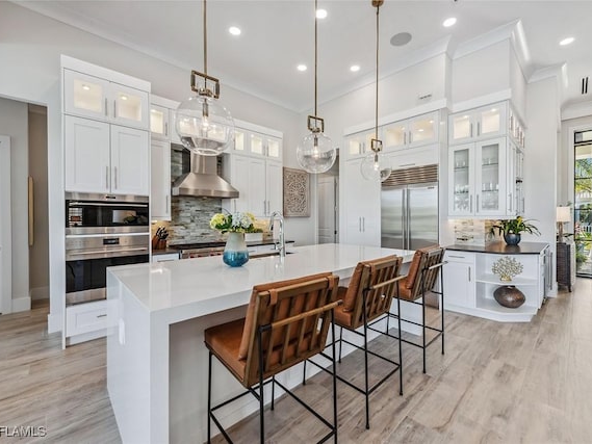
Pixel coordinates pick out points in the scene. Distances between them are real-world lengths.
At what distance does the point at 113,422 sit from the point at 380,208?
412cm

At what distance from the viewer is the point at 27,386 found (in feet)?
7.56

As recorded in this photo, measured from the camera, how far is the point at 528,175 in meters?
4.63

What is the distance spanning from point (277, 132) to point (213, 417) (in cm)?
472

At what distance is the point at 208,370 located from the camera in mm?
1685

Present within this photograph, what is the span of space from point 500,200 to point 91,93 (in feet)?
17.3

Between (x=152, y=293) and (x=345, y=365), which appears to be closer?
(x=152, y=293)

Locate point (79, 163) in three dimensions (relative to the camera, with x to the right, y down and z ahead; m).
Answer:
(-2.32, -0.63, 3.10)

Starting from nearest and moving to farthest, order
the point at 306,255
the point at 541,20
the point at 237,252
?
the point at 237,252 < the point at 306,255 < the point at 541,20

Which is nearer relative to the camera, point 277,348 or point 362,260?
point 277,348

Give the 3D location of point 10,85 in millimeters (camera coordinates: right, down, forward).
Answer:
(-3116, -1494, 3196)

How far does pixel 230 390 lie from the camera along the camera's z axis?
1.82 metres

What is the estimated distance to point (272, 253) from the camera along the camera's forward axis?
9.74ft

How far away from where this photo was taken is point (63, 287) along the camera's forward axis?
3.04 metres

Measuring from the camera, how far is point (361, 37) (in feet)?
12.6

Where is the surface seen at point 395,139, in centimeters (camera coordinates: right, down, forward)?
(163, -134, 449)

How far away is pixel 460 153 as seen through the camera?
406 centimetres

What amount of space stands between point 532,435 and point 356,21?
4311 millimetres

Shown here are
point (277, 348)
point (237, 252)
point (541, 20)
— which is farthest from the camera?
point (541, 20)

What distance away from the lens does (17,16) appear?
324cm

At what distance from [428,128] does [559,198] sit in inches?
167

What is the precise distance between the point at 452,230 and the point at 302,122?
12.7 feet

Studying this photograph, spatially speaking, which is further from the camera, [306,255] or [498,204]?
[498,204]
